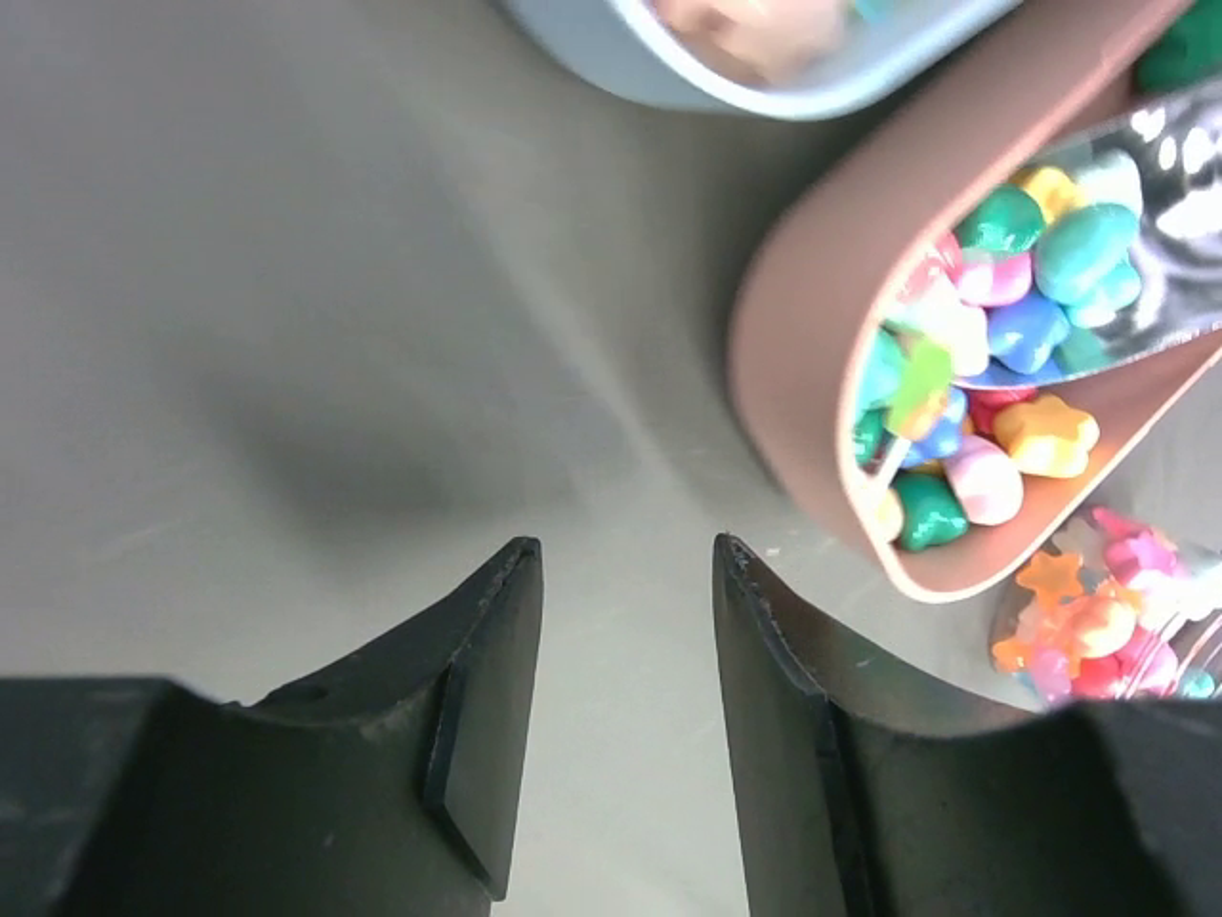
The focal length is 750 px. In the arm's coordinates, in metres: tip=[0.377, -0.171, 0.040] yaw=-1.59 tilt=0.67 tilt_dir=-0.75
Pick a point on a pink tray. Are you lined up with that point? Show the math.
Pink tray: pixel (1045, 71)
Going straight down, the gripper lands at: (578, 511)
Error right in the image ≈ 0.065 m
Error up in the image ≈ 0.087 m
Image right, in the arm's axes = (cos(yaw), sin(yaw)) = (cos(-1.59), sin(-1.59)) = (-0.019, -1.000)
Image up, in the arm's axes = (-sin(yaw), cos(yaw)) = (1.000, -0.019)
Move = error right × image right + error up × image up = 0.065 × (-0.019, -1.000) + 0.087 × (1.000, -0.019) = (0.086, -0.067) m
Goal = tip + move = (0.377, -0.171) + (0.086, -0.067) = (0.463, -0.238) m
Distance to move = √(0.086² + (-0.067)²) = 0.109 m
Lined up (within 0.02 m)? 0.109 ≥ 0.02, so no
